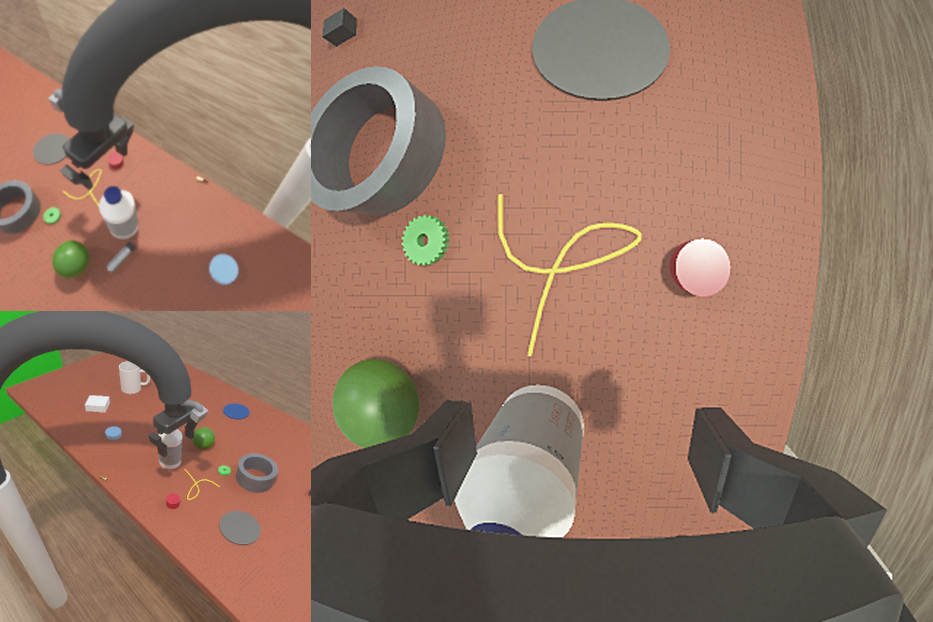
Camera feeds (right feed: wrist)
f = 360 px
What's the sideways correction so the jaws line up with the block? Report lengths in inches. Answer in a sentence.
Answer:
With respect to the gripper tips, the lateral displacement of the block is 8.2 inches to the left.
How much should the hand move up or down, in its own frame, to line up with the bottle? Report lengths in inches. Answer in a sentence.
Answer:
In the gripper's frame, the bottle's up/down displacement from the approach line is 1.2 inches down.
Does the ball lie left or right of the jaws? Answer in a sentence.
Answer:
Relative to the end effector, the ball falls on the left.
